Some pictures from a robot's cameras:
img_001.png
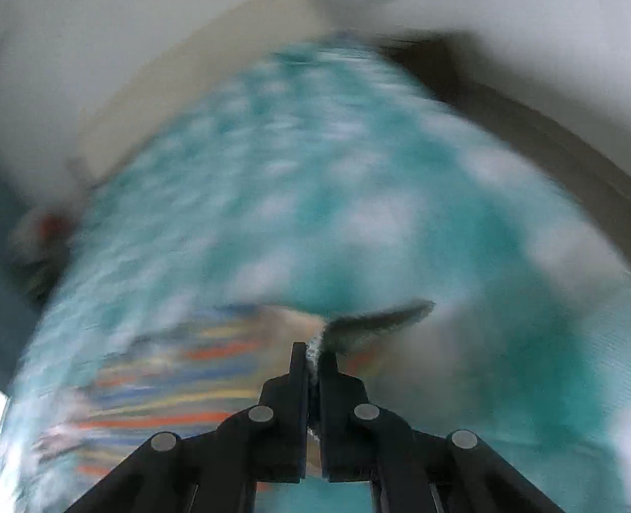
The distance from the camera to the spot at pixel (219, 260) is 20.1 in.
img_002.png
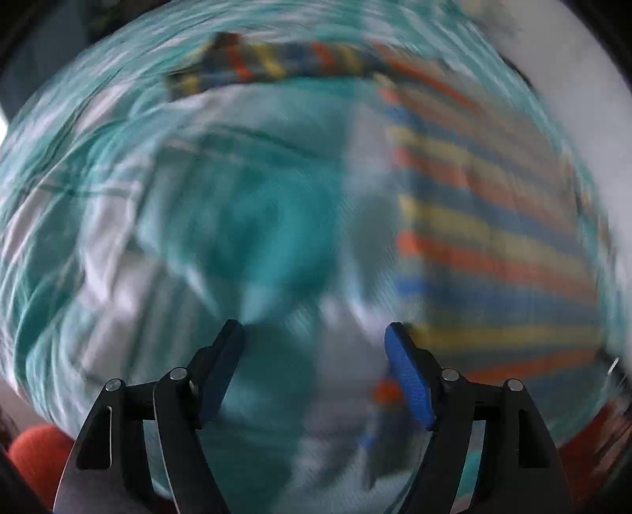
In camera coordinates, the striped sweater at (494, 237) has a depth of 6.2 in.
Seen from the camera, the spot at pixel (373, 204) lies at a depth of 6.0 in.
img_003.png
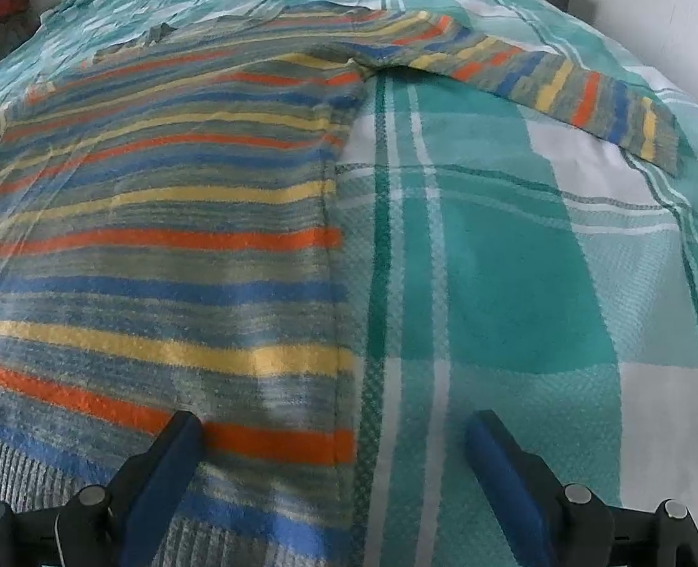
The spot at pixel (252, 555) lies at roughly 3.6 in from the camera.
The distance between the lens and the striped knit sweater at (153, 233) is 6.3 in.
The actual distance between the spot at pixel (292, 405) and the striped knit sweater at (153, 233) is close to 4.1 in.
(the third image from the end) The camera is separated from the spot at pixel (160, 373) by 14.8 in.
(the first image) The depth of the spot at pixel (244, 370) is 12.2 in.
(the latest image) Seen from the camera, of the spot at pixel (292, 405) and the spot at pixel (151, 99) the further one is the spot at pixel (151, 99).
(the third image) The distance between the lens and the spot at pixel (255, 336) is 5.2 in.
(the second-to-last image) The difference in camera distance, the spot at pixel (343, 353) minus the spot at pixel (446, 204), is -1.7 in.
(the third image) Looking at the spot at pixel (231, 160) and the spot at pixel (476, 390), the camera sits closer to the spot at pixel (476, 390).
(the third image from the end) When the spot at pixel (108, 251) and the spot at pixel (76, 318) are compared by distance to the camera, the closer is the spot at pixel (76, 318).
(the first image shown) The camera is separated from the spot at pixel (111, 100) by 51.5 in.
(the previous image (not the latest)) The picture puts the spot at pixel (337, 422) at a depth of 4.2 in.
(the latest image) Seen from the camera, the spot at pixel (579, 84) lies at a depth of 9.6 in.
